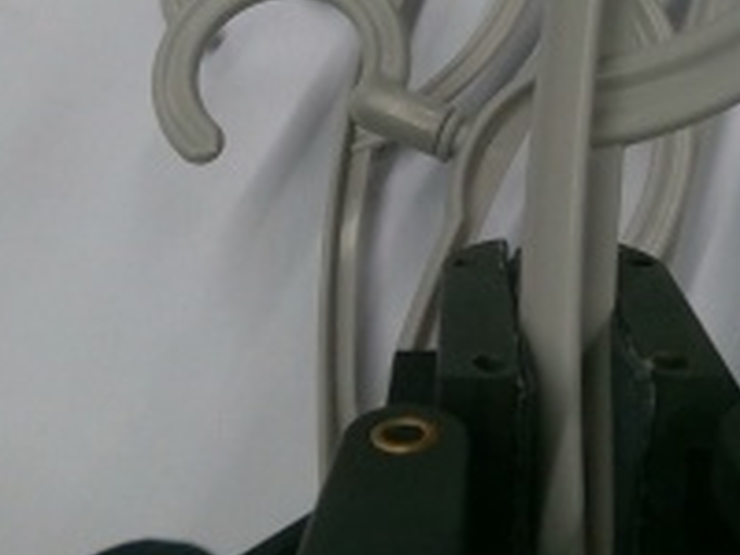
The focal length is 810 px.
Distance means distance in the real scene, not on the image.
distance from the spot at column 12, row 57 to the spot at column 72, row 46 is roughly 1.0 inches
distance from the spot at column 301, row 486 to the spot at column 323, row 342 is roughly 1.5 inches
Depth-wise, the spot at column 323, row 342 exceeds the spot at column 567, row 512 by 5.1 inches.
